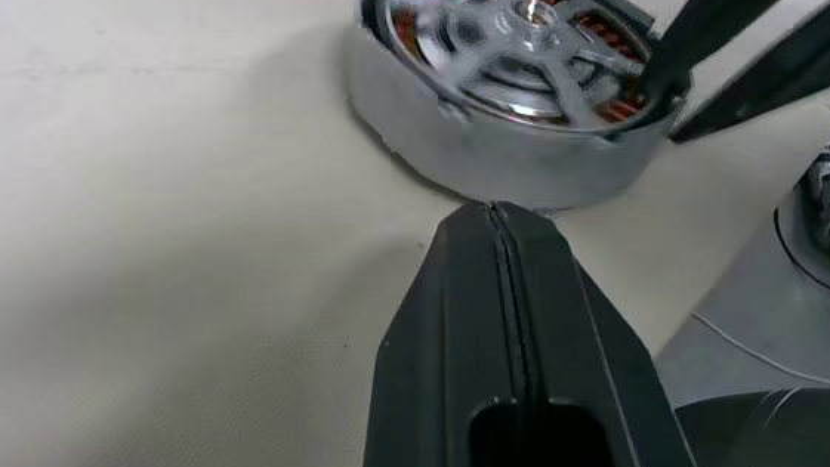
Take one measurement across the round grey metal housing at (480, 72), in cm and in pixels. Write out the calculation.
Actual size ~ 8.8 cm
Edge pixels: (353, 31), (666, 133)
Size in the image = sqrt((666 - 353)**2 + (133 - 31)**2) = 329 px
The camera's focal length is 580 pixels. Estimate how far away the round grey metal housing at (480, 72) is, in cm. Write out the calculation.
Depth = focal length * actual size / size in the image = 580 * 8.8 / 329 = 15.5 cm
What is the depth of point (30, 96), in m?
0.151
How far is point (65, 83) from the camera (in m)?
0.156
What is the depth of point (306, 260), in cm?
13.2
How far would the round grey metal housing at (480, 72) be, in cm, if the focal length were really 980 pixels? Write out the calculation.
Depth = focal length * actual size / size in the image = 980 * 8.8 / 329 = 26.2 cm
